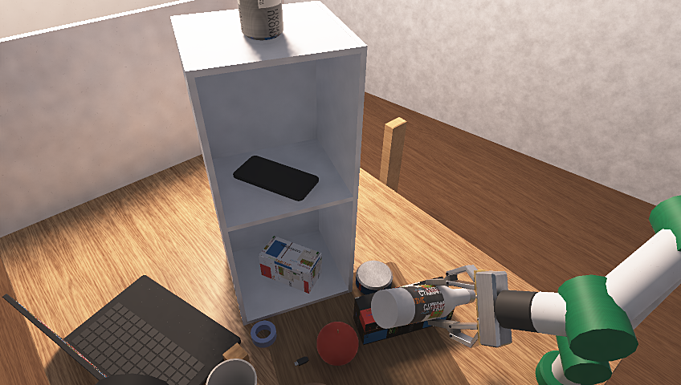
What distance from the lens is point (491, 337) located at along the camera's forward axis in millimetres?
648

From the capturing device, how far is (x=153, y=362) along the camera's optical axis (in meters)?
0.85

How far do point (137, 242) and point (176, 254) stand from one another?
11.5 cm

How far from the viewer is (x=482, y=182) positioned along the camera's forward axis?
262.5 centimetres

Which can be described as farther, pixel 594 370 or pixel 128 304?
pixel 128 304

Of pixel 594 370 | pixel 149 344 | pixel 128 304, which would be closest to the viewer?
pixel 594 370

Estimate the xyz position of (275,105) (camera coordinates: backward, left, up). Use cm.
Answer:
(-86.1, 12.8, 17.2)

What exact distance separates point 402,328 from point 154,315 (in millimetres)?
529

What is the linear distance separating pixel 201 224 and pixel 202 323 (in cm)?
31.6

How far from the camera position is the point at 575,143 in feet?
8.55

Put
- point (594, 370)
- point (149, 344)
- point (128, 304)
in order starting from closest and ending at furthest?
point (594, 370) → point (149, 344) → point (128, 304)

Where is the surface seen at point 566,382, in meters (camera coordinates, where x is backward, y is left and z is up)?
(-0.805, -0.418, -0.351)

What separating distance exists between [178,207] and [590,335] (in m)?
1.02

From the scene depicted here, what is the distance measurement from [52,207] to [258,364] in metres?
0.73

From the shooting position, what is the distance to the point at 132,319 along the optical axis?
92.4 cm

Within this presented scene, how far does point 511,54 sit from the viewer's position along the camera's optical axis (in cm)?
257.7

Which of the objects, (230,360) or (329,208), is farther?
(329,208)

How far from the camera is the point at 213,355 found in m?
0.87

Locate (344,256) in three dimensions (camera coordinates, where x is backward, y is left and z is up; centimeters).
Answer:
(-95.7, -1.0, -14.0)

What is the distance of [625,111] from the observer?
2346 millimetres

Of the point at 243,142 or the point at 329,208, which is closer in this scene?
the point at 243,142

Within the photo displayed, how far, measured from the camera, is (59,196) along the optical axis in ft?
3.79

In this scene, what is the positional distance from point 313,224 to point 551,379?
61.5 centimetres
